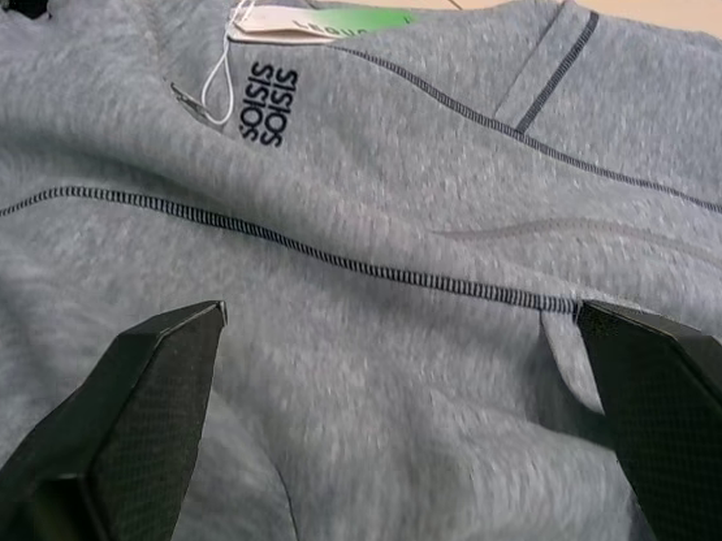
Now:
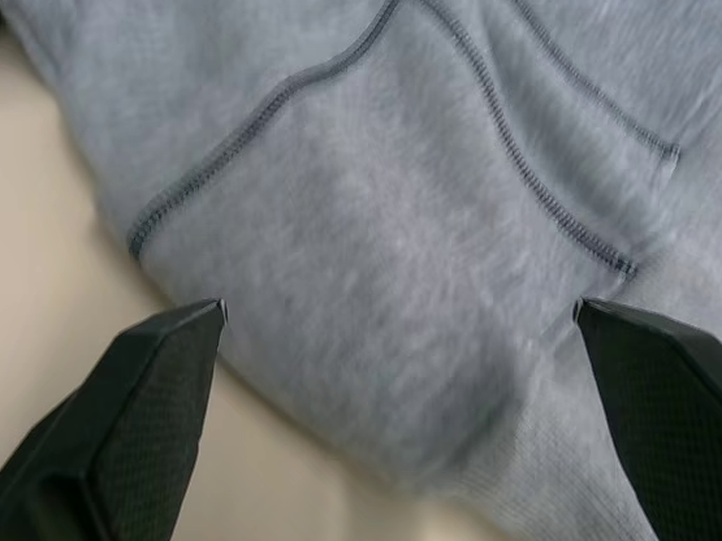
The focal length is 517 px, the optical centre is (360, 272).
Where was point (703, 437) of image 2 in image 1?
on the gripper
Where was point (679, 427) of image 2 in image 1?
on the gripper
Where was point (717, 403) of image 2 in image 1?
on the gripper
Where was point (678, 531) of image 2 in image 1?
on the gripper
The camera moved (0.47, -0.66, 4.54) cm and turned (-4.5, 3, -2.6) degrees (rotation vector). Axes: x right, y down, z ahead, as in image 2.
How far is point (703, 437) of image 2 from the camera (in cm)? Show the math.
Match in image 1: it moves with the camera, so can't triangulate
Depth by eye ≈ 6.5 cm
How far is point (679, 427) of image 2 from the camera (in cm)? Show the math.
Match in image 1: it moves with the camera, so can't triangulate
Depth by eye ≈ 7.0 cm
